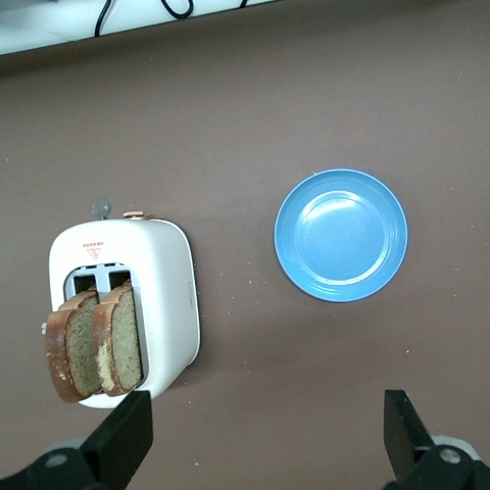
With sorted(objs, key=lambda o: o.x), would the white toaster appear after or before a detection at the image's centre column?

before

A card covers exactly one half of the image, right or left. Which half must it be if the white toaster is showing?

right

